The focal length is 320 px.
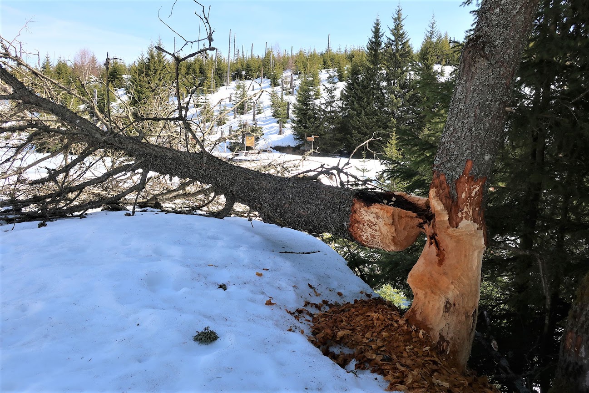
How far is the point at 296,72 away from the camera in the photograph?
47250mm

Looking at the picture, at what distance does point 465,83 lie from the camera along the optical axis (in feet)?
7.68

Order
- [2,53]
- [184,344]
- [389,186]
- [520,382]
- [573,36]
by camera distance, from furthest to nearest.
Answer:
[389,186], [2,53], [573,36], [520,382], [184,344]

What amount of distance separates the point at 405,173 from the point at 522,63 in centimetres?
166

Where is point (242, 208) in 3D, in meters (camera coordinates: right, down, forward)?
(-1.09, 0.24, 6.73)

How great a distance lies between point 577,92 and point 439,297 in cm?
247

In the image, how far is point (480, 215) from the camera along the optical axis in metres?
2.36

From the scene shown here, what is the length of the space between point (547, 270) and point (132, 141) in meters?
4.88

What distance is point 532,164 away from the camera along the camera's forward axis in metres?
3.30

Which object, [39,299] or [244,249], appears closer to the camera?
[39,299]

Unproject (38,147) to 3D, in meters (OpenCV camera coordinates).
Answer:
(-4.57, -0.88, 5.68)

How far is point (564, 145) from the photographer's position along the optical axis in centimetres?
313

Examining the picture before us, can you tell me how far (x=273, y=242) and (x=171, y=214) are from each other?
5.44 ft

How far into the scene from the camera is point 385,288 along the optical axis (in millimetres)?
6141

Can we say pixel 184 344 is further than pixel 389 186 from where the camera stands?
No

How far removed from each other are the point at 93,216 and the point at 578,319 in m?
5.03

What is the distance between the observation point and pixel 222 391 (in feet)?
5.47

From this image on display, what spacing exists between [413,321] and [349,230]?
883mm

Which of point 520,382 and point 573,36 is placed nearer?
point 520,382

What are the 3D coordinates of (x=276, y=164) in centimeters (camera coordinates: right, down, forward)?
(-36, -65, 650)

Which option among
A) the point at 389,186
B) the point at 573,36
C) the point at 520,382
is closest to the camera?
the point at 520,382

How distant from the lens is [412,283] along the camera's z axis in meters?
2.59

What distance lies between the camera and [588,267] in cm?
286
